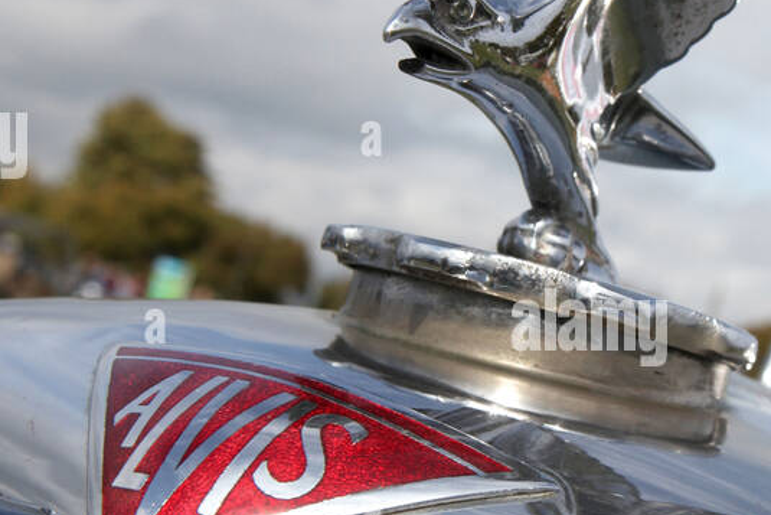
- the red triangular alvis badge located at (x=241, y=463) to the eagle head located at (x=444, y=29) straight line: 9.3 cm
